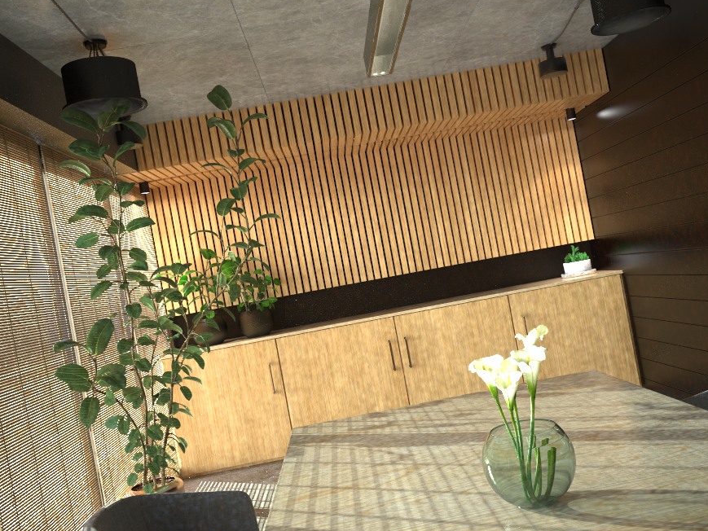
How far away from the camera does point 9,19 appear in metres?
4.10

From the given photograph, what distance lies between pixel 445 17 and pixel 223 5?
1.75m

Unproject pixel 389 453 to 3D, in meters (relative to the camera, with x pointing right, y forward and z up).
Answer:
(0.16, 3.24, -0.84)

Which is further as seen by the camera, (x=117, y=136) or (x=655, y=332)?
(x=655, y=332)

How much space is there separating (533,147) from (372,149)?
1.83 meters

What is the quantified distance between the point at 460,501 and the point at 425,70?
504 centimetres

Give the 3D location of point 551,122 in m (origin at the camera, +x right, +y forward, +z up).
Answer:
(2.27, 8.21, 1.64)

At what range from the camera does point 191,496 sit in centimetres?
342

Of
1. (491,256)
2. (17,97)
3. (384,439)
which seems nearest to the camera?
(384,439)

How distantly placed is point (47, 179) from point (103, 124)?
926 mm

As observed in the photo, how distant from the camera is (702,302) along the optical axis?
5967mm

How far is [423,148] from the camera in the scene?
815 cm

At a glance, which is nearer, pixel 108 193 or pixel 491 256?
pixel 108 193

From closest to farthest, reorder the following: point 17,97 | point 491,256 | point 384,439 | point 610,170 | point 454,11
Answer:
point 384,439
point 17,97
point 454,11
point 610,170
point 491,256

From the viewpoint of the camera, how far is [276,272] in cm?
806

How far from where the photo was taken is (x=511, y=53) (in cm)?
665

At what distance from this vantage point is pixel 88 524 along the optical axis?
299 cm

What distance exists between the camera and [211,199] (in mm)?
8049

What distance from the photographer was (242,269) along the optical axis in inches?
317

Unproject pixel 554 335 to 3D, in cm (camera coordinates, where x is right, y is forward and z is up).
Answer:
(210, 752, -74)

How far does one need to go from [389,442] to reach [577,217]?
5491 mm

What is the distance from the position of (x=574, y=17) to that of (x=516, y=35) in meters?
0.50
